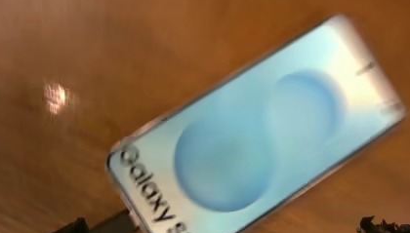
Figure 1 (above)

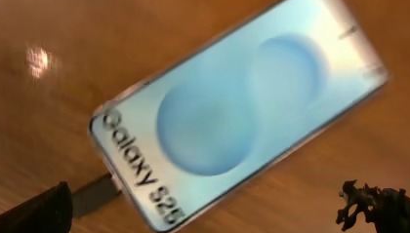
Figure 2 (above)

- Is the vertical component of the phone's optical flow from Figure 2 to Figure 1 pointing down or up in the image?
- Down.
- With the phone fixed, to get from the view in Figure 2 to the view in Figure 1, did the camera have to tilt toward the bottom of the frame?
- No.
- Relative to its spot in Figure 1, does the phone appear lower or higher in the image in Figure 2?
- Higher.
